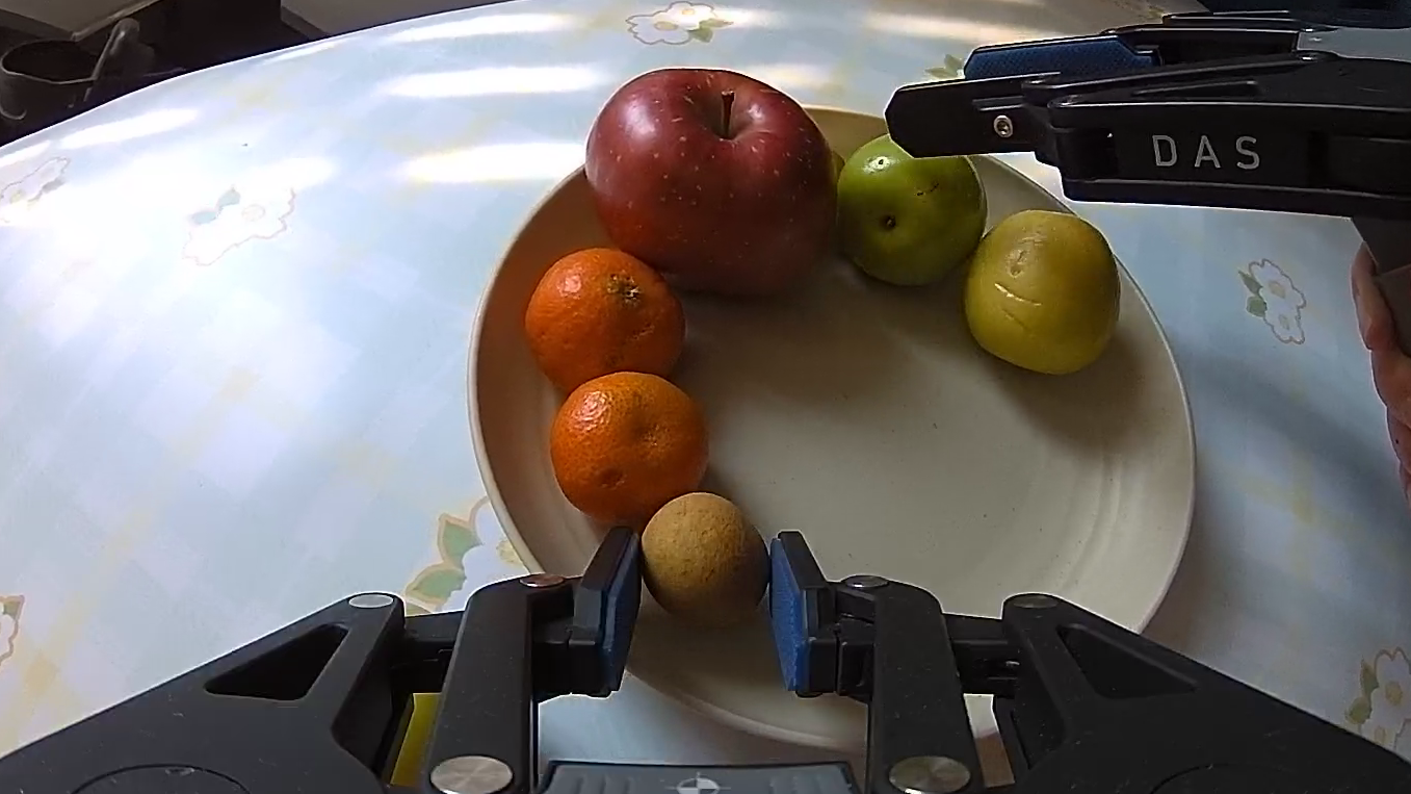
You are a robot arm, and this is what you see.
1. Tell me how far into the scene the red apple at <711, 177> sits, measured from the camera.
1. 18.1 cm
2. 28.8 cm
1.
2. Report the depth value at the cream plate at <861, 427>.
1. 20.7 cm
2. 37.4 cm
1.
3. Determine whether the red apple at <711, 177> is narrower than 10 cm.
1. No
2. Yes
2.
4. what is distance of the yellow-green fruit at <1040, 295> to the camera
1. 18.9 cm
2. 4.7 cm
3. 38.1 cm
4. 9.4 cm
1.
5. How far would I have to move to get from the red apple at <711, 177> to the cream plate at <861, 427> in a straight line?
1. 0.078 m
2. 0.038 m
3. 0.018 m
1.
